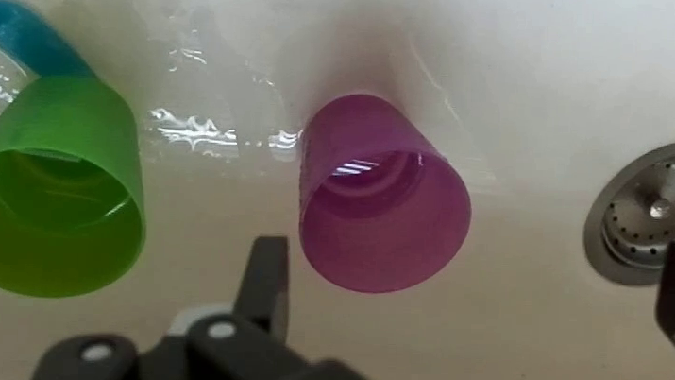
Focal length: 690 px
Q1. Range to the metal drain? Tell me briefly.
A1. Estimated at 43.5 cm.

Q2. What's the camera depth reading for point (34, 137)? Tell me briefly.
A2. 26.7 cm, roughly.

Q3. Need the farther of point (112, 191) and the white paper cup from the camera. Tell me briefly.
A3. I don't see any white paper cup in this image.

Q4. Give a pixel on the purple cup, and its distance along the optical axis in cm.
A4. (381, 223), 34.3 cm

